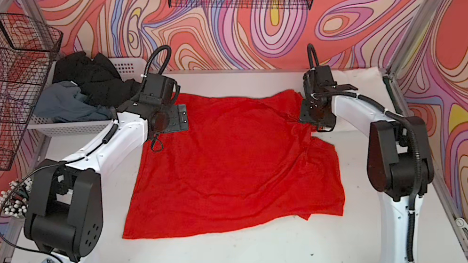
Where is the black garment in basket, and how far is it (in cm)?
(99, 79), 107.9 cm
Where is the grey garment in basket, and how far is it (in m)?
(63, 102), 1.010 m
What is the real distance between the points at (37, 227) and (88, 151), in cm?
12.4
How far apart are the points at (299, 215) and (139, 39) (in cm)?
76.0
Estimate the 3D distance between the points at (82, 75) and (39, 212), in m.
0.675
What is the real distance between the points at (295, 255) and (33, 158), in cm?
81.6
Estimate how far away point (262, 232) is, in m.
0.879
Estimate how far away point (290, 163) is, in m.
0.980
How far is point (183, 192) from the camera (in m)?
0.939
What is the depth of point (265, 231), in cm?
88.5
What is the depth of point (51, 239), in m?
0.480
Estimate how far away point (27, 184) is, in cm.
75.7
